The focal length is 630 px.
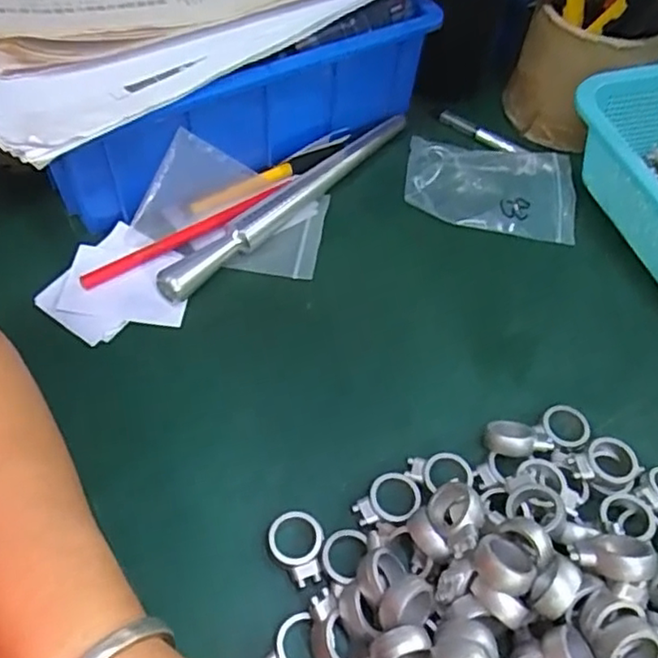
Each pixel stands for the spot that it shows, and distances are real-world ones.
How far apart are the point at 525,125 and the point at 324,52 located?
177mm

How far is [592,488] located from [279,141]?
0.995ft

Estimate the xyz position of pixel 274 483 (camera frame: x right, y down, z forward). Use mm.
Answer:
(-28, 80, 325)

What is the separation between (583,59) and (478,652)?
377 millimetres

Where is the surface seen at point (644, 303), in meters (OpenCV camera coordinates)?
(0.207, -0.017, 0.413)

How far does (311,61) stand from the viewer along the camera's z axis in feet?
1.325

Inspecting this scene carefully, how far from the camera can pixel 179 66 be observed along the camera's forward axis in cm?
38.6

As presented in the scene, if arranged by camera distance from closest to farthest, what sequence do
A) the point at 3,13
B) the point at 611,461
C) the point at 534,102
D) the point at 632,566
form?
the point at 632,566 → the point at 611,461 → the point at 3,13 → the point at 534,102

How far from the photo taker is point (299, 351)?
0.377m

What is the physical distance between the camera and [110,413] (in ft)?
1.137

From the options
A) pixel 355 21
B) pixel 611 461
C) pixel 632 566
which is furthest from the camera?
pixel 355 21

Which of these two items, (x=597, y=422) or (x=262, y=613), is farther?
(x=597, y=422)

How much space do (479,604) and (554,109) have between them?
0.354 meters

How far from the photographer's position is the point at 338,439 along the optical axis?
342 millimetres

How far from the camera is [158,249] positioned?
408mm

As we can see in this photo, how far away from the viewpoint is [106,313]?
1.248 feet

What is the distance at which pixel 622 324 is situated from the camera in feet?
1.314

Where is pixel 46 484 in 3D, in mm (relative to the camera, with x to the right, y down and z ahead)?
(-106, 58, 235)

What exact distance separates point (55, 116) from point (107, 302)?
0.109 meters

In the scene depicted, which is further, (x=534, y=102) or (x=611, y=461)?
(x=534, y=102)

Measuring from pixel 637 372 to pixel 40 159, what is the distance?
362 millimetres

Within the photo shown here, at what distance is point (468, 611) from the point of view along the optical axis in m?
0.271
